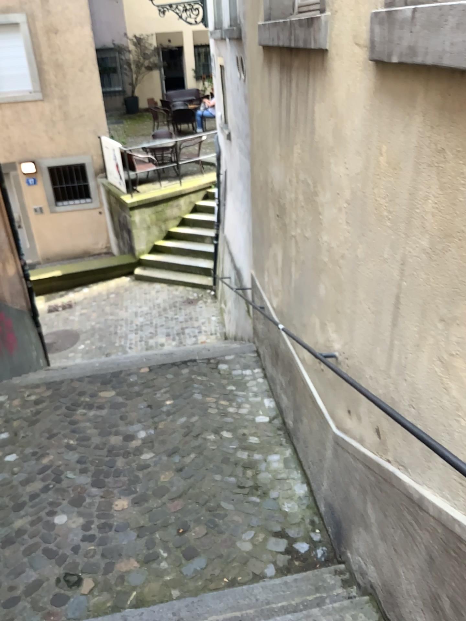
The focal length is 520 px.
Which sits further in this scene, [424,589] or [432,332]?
[424,589]

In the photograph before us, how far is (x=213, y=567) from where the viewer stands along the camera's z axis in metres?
2.87

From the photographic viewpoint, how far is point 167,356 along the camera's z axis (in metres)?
4.95

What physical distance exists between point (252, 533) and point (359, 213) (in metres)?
2.02

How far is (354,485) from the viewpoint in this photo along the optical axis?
246 cm

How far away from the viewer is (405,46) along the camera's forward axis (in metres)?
1.47

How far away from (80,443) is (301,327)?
1937mm

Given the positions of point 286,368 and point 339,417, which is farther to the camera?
point 286,368

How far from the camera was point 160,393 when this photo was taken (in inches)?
176

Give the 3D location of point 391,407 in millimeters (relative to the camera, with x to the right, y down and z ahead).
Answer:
(599, 392, 1966)

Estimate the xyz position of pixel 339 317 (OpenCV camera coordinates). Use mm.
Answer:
(507, 66, 2447)

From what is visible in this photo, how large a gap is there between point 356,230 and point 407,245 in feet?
1.49

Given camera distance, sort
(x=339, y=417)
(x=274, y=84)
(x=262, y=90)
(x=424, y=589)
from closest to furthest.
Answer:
(x=424, y=589) → (x=339, y=417) → (x=274, y=84) → (x=262, y=90)

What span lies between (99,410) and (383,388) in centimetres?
287

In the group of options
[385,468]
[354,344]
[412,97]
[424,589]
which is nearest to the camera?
[412,97]

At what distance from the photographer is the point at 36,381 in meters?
4.75

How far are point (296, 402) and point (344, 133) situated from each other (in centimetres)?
188

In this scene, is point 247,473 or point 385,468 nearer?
point 385,468

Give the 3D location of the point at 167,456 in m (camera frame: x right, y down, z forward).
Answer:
(-0.46, 1.09, 3.73)

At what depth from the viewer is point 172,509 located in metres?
3.28

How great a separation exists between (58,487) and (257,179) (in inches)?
99.6

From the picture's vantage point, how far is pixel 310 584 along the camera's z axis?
267 cm

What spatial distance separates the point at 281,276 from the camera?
3.57 metres
